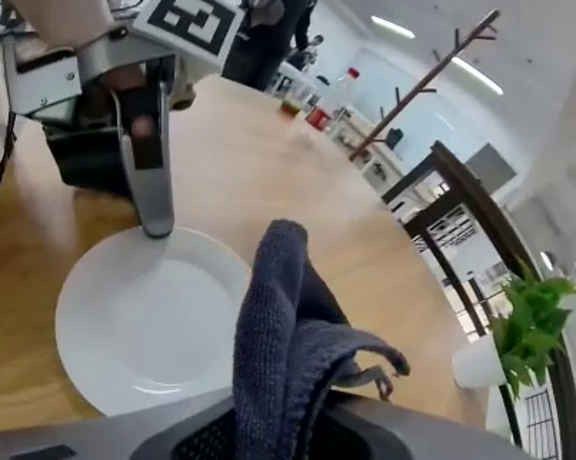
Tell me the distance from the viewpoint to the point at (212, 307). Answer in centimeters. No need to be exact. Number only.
15
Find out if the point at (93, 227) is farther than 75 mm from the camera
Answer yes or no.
yes
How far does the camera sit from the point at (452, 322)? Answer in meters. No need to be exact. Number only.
0.43
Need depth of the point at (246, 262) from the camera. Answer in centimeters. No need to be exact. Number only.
21
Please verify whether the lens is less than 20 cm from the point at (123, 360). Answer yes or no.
yes
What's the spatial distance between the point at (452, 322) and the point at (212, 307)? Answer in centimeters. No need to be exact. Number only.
56
